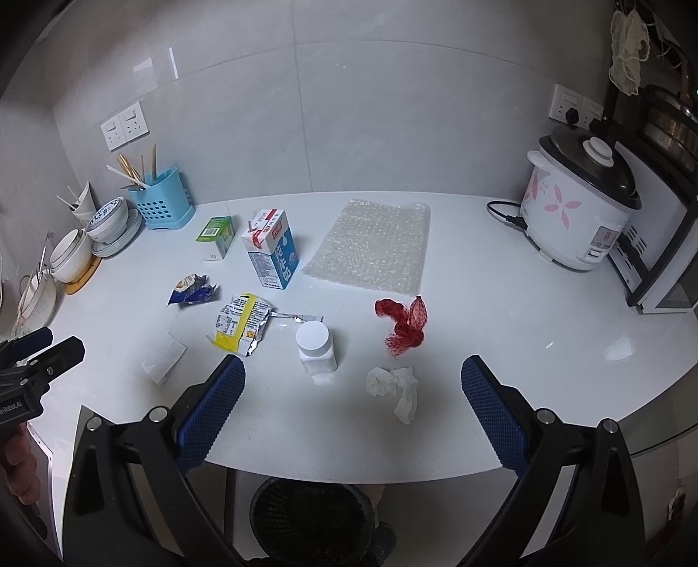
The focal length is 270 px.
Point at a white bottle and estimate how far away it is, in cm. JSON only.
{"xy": [313, 337], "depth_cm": 28.3}
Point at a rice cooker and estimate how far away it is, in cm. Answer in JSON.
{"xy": [580, 199], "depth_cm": 30.8}
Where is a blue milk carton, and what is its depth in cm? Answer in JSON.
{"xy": [267, 239], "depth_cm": 33.6}
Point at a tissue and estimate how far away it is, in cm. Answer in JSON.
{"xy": [381, 382], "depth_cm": 29.0}
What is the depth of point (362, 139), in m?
0.479
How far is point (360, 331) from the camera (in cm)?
36.1
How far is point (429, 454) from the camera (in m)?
0.253
